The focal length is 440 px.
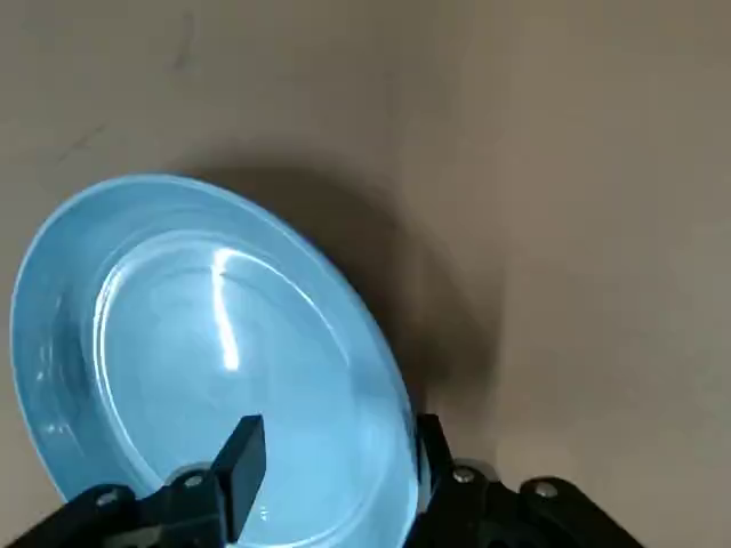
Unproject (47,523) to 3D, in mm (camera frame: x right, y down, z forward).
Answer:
(-67, 52, 92)

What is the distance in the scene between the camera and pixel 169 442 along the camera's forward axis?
7.78 inches

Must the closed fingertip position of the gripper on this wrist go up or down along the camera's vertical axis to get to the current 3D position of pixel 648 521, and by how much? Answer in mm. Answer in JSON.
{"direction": "down", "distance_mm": 27}

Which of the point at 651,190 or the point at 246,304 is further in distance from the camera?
the point at 246,304

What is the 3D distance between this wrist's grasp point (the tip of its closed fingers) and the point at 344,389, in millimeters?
14

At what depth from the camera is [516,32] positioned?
0.421 feet

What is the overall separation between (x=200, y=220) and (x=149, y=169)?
0.052 m

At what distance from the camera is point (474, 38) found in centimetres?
13.2

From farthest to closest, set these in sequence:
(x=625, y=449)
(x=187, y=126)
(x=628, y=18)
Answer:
(x=187, y=126) > (x=625, y=449) > (x=628, y=18)

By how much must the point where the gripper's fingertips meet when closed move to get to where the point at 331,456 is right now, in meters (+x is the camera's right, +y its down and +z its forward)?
(-0.005, 0.015, 0.014)

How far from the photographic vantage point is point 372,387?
0.504 feet

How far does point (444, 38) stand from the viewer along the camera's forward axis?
13.5cm

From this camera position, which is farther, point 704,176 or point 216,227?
point 216,227

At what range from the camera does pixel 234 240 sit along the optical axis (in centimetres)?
15.8

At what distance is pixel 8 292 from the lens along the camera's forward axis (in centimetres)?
24.1

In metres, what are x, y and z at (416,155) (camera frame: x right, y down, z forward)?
(0.016, -0.040, 0.146)

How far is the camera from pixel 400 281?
158mm

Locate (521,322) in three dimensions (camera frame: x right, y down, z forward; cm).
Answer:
(5.1, 1.5, 14.6)

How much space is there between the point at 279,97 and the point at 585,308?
0.416 feet

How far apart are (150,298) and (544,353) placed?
0.499ft

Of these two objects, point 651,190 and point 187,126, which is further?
point 187,126

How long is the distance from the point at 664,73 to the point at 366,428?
14.2 cm

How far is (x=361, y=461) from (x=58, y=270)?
5.47 inches

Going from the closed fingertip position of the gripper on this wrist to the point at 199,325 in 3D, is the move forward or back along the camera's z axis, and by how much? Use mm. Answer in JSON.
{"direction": "forward", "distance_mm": 21}

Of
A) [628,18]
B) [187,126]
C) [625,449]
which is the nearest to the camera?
[628,18]

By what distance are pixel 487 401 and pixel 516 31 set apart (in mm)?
119

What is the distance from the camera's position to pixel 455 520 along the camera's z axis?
8.4 centimetres
